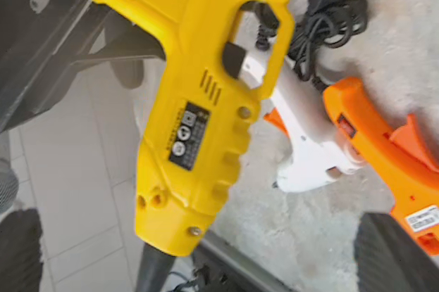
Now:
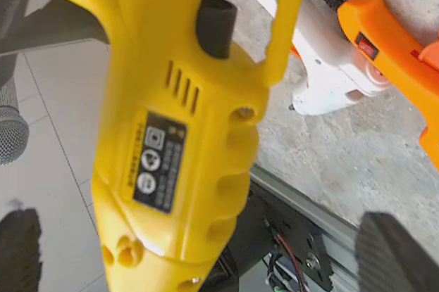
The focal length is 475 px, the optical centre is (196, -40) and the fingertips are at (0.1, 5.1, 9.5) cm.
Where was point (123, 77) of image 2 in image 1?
[174, 77]
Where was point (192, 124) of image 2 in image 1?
[213, 112]
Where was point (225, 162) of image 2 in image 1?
[230, 142]
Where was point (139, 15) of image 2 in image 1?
[189, 40]
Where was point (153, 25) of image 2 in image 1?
[198, 48]
